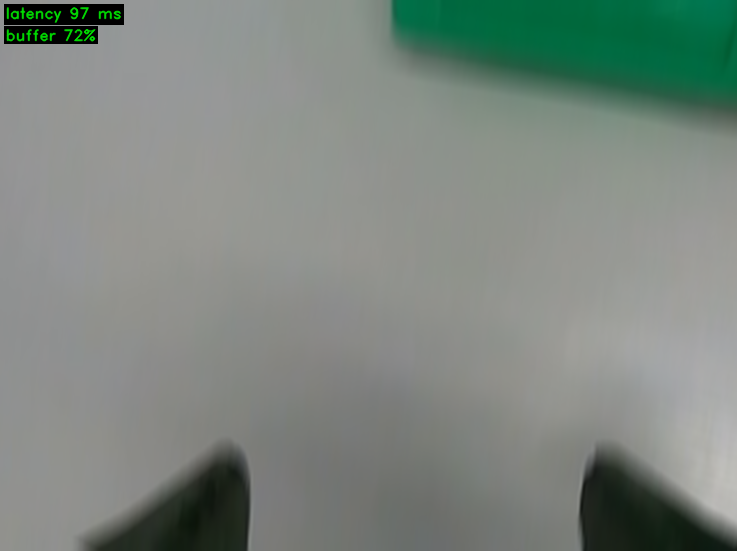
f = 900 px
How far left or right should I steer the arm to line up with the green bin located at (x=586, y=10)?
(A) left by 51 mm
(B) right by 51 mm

(B) right by 51 mm

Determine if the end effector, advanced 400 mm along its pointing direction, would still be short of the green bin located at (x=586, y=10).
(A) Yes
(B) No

(B) No

